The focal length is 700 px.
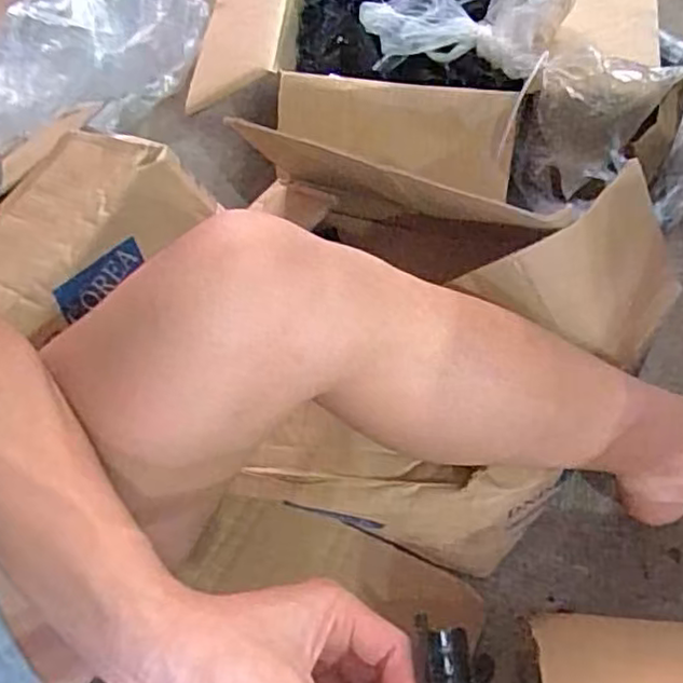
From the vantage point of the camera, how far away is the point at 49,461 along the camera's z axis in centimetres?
37.9

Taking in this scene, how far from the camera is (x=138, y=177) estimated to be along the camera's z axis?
61.5 centimetres

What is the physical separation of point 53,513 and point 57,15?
0.756m

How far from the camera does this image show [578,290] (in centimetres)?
53.2

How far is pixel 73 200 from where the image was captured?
24.96 inches

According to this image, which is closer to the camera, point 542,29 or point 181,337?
point 181,337

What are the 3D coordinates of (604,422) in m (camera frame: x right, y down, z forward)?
(0.187, 0.057, 0.492)

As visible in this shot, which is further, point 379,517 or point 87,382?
point 379,517

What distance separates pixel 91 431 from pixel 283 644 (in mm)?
155

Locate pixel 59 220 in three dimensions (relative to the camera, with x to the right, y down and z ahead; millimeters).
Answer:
(-243, -106, 625)

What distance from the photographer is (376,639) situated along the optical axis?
0.357 meters

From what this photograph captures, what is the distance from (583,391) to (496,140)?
34.4 cm

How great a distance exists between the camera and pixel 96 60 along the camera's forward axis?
0.907 meters

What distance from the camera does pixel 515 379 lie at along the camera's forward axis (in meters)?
0.462

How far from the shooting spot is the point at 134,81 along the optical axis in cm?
99.7

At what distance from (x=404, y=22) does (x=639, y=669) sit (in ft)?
2.085

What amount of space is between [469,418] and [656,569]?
0.253m

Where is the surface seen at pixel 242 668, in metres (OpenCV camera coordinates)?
(-0.042, 0.141, 0.326)

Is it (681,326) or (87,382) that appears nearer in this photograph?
(87,382)

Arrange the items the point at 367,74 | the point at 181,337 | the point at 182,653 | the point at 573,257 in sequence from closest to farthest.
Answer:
the point at 182,653 → the point at 181,337 → the point at 573,257 → the point at 367,74

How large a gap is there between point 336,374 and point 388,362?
34 mm

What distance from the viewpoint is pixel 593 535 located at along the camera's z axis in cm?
60.6

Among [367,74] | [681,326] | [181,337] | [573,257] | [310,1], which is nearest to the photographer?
[181,337]
